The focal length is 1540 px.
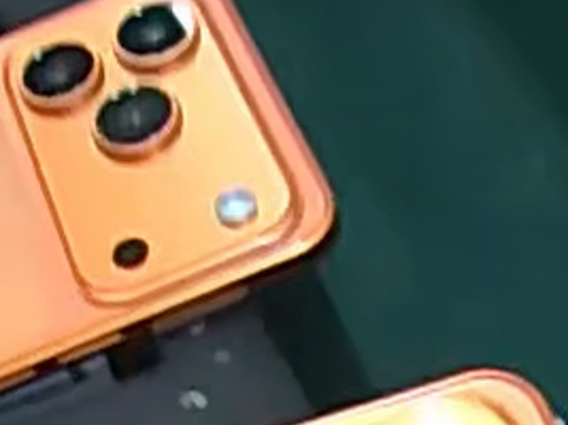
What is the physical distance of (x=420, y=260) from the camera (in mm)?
333

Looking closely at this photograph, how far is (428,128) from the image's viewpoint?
0.354m

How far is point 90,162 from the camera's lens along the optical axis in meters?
0.291

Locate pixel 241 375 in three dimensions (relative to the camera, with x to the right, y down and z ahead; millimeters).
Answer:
(-8, 29, 280)

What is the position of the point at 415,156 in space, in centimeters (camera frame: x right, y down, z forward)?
(2.9, -1.3, 34.9)

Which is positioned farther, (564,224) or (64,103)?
(564,224)

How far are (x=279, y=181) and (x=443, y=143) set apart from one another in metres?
0.083

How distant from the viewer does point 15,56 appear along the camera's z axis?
307 millimetres

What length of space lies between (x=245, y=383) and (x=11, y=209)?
0.179 feet

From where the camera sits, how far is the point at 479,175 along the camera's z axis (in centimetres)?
34.7

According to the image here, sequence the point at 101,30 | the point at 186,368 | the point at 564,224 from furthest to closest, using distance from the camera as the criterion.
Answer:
1. the point at 564,224
2. the point at 101,30
3. the point at 186,368

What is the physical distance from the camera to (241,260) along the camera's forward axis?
27.4 centimetres

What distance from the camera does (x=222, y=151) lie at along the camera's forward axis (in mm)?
285

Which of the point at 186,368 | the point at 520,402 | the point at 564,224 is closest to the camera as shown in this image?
the point at 520,402

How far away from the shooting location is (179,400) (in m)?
0.271

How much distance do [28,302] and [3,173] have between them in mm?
30

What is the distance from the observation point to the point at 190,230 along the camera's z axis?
27.8 centimetres

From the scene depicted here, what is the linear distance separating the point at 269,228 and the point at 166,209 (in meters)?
0.019

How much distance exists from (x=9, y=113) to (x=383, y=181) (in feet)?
0.292

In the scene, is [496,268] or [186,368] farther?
[496,268]

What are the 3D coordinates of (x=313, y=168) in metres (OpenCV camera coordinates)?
(0.005, -0.008, 0.282)

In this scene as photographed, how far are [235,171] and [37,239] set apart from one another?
3.9cm

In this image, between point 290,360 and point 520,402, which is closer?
point 520,402
